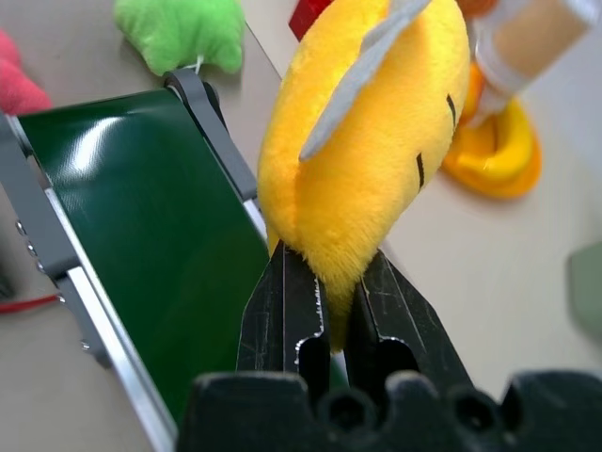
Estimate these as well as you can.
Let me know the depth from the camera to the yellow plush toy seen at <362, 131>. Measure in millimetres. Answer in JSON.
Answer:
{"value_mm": 80}
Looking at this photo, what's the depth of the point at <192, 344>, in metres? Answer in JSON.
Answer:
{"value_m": 0.166}
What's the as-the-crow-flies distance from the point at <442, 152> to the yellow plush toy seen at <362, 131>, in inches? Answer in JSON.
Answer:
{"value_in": 1.0}
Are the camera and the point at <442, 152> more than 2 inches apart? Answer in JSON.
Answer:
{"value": true}
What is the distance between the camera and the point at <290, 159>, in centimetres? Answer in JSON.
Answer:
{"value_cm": 8.1}
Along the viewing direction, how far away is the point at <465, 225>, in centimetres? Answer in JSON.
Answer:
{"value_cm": 36.6}
